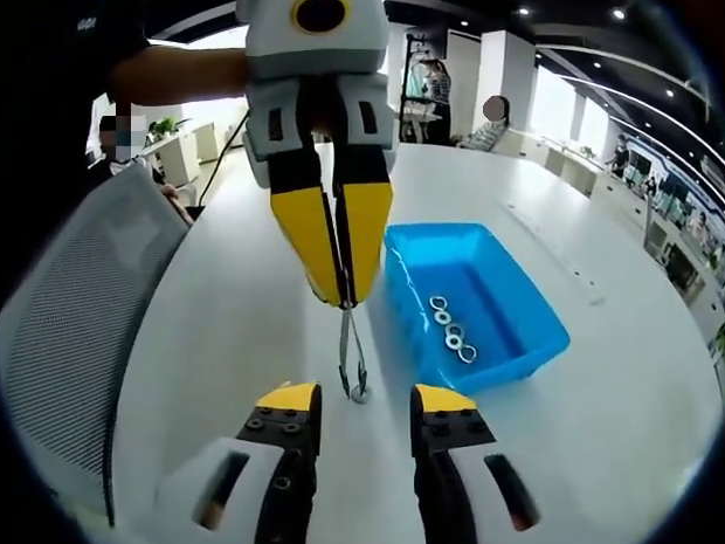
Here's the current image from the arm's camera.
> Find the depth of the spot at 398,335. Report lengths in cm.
20.8 centimetres
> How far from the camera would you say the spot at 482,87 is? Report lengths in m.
2.903 metres
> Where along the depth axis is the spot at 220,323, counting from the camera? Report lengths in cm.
20.7 centimetres
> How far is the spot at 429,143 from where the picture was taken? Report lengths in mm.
2172 millimetres
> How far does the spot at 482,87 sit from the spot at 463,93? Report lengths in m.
0.376 metres
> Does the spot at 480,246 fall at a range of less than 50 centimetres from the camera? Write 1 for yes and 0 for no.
1
